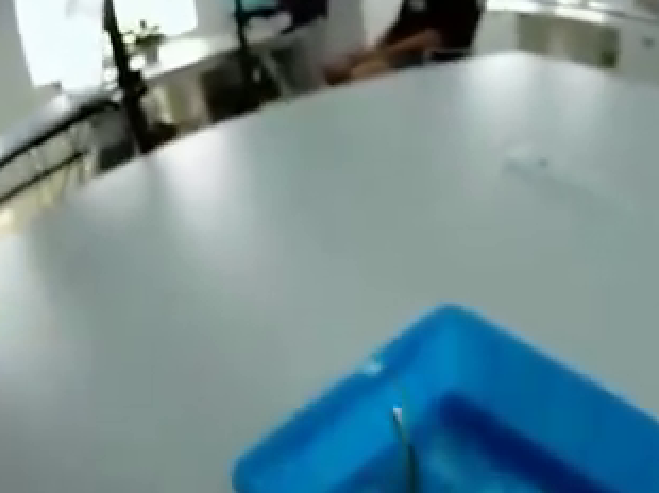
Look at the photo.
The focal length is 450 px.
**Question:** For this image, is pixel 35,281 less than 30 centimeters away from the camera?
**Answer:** No

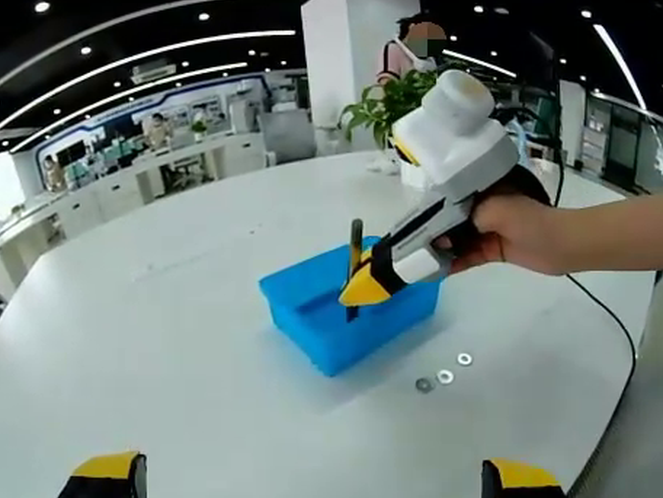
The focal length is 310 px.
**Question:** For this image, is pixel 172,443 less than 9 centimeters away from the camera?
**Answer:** No

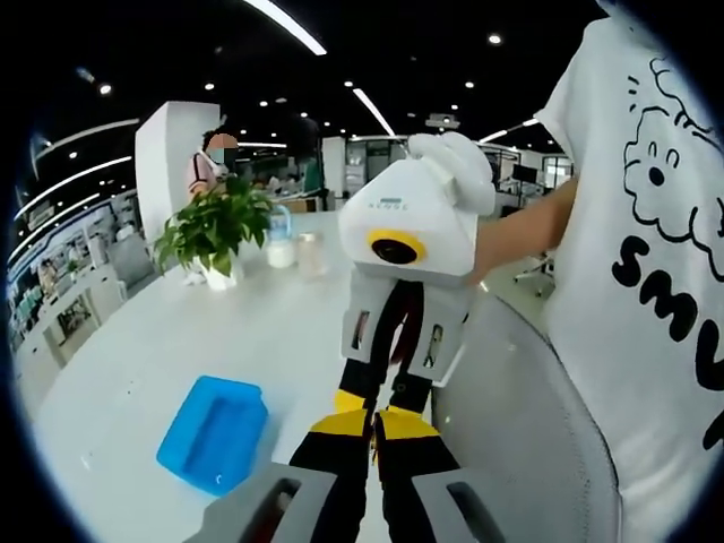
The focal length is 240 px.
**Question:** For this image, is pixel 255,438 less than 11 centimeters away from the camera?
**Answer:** No

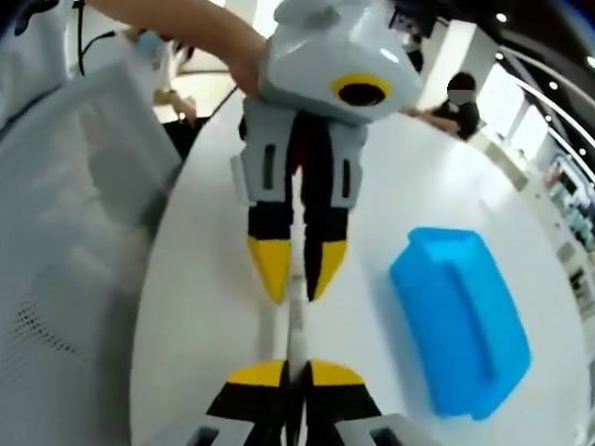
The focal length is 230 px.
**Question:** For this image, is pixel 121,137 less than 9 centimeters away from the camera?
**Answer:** No

